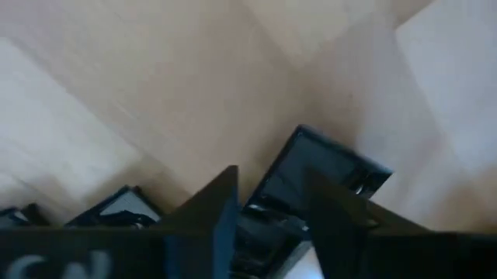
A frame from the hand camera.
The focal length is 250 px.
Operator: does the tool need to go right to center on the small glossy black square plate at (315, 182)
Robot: yes
